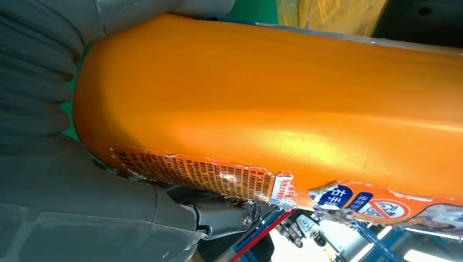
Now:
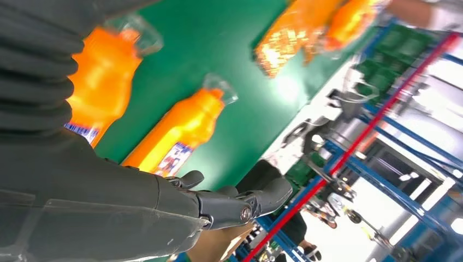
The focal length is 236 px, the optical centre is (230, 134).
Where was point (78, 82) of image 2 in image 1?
hidden
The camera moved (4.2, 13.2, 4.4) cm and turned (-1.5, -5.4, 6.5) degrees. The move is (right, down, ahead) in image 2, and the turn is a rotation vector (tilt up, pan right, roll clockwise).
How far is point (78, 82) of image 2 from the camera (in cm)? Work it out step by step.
Match in image 1: hidden, so can't triangulate
Depth by eye ~ 21.5 cm
